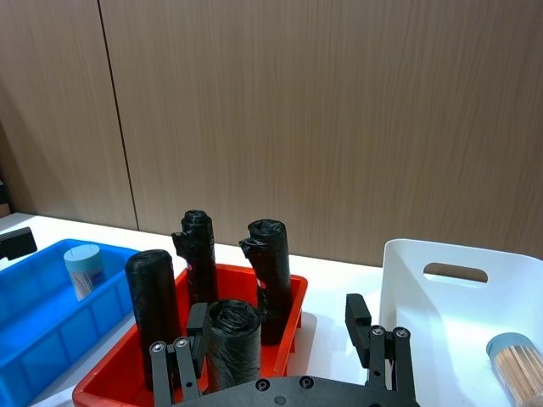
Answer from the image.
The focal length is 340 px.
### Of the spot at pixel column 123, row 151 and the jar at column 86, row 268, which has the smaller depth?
The jar at column 86, row 268.

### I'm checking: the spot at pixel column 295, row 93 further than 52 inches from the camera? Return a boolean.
False

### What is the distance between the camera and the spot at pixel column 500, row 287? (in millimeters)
About 434 millimeters.

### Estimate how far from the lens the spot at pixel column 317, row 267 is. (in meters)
About 0.614 meters.

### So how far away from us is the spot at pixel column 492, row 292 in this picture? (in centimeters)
About 43.9 centimeters.

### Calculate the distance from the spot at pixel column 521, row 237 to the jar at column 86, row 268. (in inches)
About 26.1 inches.

